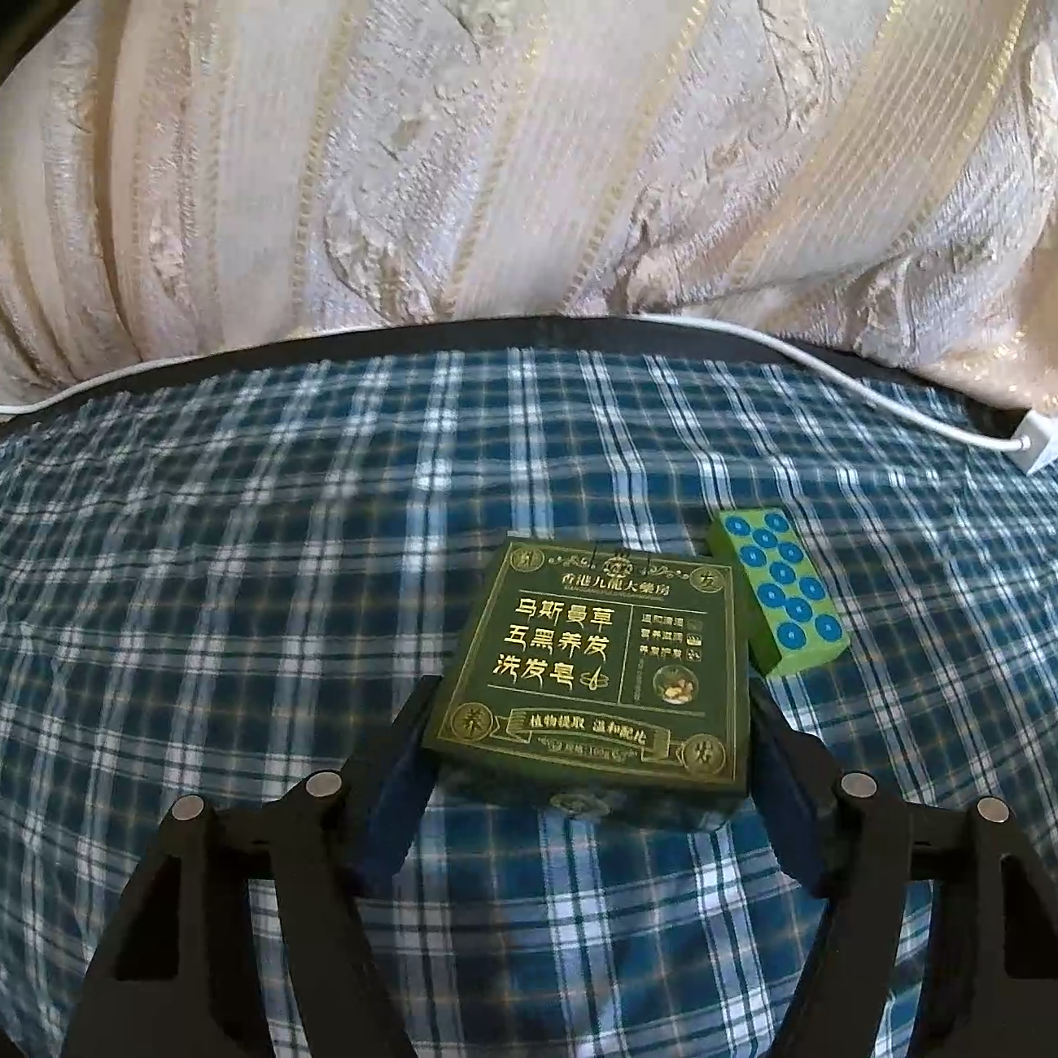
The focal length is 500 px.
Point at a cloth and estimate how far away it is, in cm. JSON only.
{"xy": [205, 585], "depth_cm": 14.2}
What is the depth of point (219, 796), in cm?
10.0
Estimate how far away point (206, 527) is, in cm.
15.8
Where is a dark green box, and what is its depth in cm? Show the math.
Location: (594, 688)
Opposite edges: (452, 666), (747, 700)
Size in the image = sqrt((747 - 452)^2 + (700 - 666)^2) = 297 px
Real size ≈ 6.3 cm
Depth = focal length * real size / size in the image = 500 * 6.3 / 297 = 10.6 cm
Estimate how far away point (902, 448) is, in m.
0.254
